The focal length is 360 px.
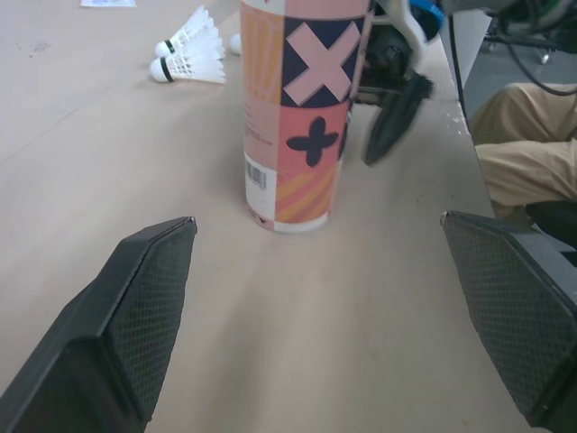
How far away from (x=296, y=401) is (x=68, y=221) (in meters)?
0.186

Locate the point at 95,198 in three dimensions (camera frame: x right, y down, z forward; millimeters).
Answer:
(-139, -13, 251)

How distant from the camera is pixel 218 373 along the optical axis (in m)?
0.166

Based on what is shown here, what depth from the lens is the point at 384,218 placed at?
255mm

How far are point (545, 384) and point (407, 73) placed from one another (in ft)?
0.682

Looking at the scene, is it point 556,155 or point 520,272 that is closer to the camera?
point 520,272

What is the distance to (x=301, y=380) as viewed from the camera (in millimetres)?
165

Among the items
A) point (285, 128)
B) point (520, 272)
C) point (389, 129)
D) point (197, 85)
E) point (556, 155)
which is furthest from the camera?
point (556, 155)

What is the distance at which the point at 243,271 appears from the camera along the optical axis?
0.213m

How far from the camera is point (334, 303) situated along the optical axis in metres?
0.199

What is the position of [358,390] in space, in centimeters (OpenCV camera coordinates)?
(3.2, 8.0, 16.3)

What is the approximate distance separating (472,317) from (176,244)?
0.074 metres

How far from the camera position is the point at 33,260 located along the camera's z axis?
0.683 ft

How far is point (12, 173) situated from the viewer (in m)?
0.265

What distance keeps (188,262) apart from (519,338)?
77mm

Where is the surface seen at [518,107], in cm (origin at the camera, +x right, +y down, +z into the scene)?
(73.3, -34.8, 112.0)

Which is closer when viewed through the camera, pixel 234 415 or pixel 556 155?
pixel 234 415

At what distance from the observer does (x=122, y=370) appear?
60mm

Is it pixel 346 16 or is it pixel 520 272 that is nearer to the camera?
pixel 520 272

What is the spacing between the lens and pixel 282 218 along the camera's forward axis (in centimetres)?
22.6

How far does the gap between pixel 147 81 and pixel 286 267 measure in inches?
11.39

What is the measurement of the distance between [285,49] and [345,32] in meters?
0.028

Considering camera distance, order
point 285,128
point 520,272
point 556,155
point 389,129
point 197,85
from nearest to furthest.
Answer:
1. point 520,272
2. point 285,128
3. point 389,129
4. point 197,85
5. point 556,155
